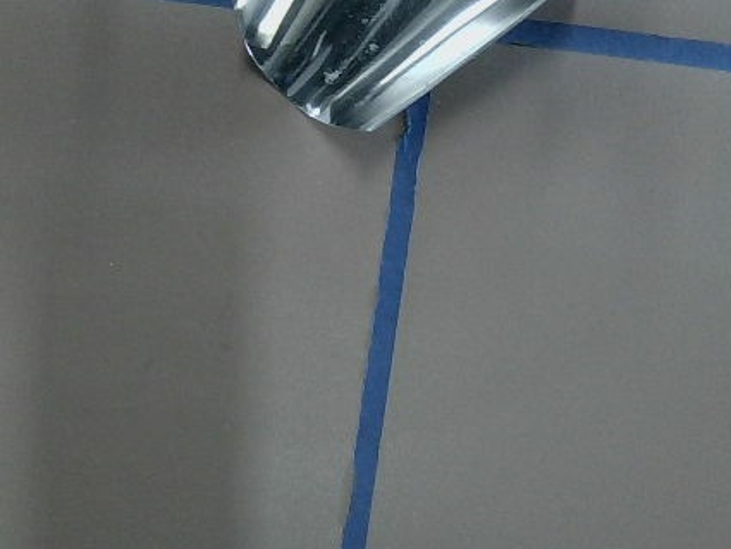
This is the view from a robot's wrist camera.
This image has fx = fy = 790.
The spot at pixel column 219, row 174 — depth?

Somewhere near 311 millimeters.

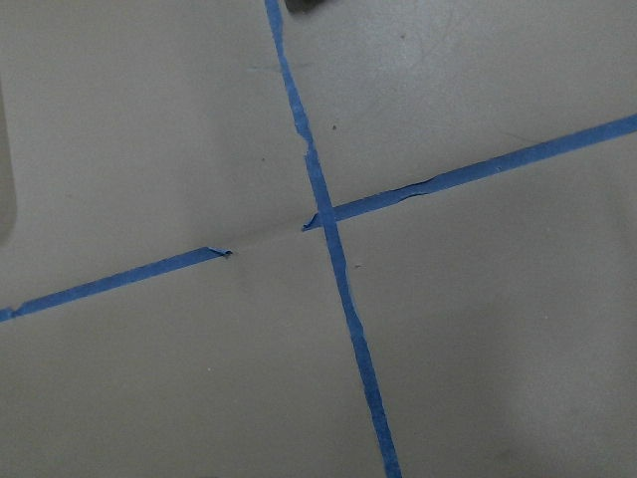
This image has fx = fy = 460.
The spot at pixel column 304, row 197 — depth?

Somewhere near 316 millimeters.

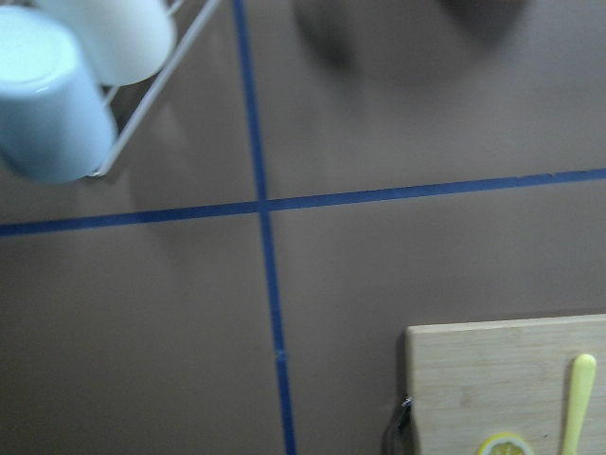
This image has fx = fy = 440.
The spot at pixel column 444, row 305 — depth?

Somewhere near 405 millimeters.

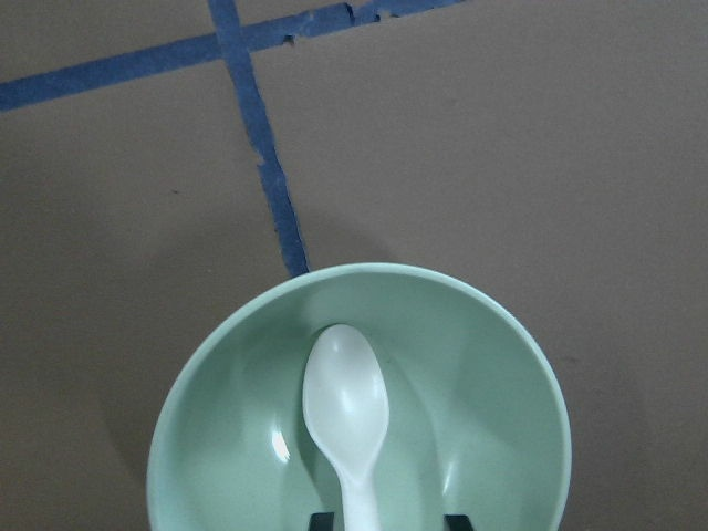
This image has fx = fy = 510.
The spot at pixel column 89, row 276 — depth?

Somewhere near 196 millimeters.

